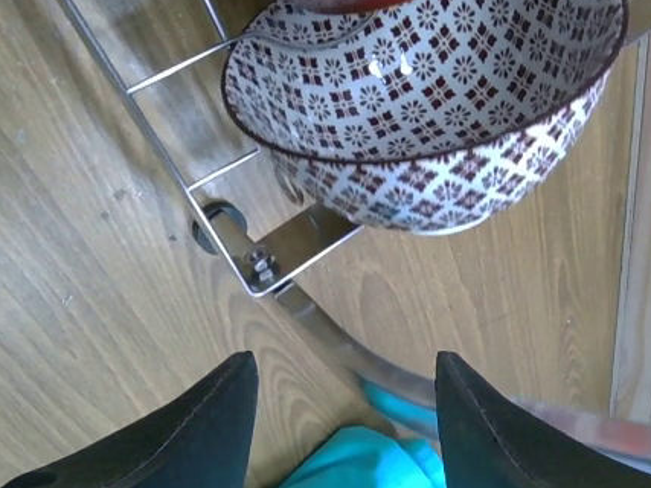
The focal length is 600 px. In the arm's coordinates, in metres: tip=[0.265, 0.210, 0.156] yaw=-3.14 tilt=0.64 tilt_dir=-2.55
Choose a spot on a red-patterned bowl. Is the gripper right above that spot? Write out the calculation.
Red-patterned bowl: at (420, 124)
Where the gripper would land: (235, 252)
Error right in the image ≈ 0.067 m
Error up in the image ≈ 0.036 m
Image right, in the arm's axes = (cos(yaw), sin(yaw)) = (cos(-3.14), sin(-3.14)) = (-1.000, -0.002)
Image up, in the arm's axes = (-sin(yaw), cos(yaw)) = (0.002, -1.000)
Move = error right × image right + error up × image up = 0.067 × (-1.000, -0.002) + 0.036 × (0.002, -1.000) = (-0.067, -0.036) m
Target = tip + move = (0.265, 0.210) + (-0.067, -0.036) = (0.198, 0.174) m
Length of the move = √((-0.067)² + (-0.036)²) = 0.076 m
Lined up (within 0.02 m)? 0.076 ≥ 0.02, so no
